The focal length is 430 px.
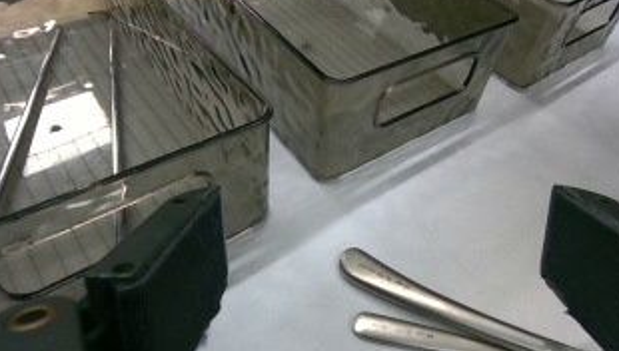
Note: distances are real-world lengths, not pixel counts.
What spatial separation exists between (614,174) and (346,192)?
19.3cm

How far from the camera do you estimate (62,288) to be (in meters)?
0.183

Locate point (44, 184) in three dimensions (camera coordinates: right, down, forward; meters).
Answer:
(-0.146, 0.005, 0.254)

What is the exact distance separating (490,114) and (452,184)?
86mm

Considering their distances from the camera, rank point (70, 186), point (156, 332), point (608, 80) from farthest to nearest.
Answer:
point (608, 80) → point (70, 186) → point (156, 332)

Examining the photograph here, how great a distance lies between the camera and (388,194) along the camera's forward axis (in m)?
0.263

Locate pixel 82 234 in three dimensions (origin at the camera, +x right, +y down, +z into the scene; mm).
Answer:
(-114, 30, 231)

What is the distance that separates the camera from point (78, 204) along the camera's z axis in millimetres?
160

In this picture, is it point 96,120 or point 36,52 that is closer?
point 96,120

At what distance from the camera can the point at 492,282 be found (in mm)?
225

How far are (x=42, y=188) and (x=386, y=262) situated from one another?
19.3 centimetres

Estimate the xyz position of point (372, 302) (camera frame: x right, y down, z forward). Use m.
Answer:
(0.032, 0.064, 0.216)

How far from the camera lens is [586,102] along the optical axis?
33.9cm

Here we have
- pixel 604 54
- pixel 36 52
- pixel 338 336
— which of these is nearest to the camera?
pixel 338 336

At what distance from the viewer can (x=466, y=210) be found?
258mm

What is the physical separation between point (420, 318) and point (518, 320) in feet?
0.169

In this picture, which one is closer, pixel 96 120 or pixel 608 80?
pixel 96 120

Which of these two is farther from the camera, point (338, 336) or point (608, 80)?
point (608, 80)

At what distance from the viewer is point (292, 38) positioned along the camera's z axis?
0.370 meters

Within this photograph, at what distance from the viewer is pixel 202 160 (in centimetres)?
18.2

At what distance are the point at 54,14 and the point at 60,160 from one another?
0.158 m

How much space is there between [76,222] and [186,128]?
13.2 cm

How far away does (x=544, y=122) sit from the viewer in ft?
1.042
